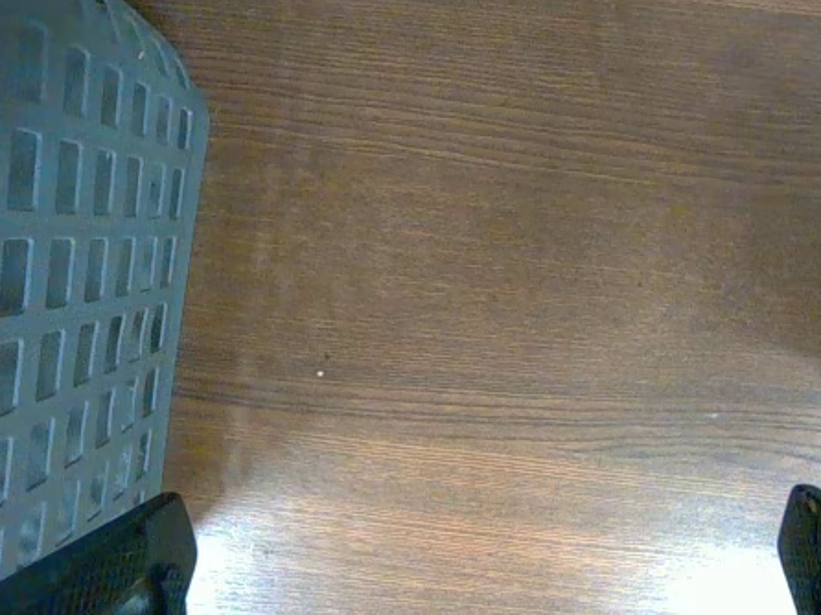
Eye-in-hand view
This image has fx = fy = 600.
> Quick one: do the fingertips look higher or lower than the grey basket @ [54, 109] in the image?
lower
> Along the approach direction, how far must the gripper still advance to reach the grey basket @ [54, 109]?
15.3 centimeters
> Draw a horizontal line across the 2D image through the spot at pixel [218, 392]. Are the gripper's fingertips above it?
no
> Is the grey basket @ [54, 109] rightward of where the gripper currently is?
no
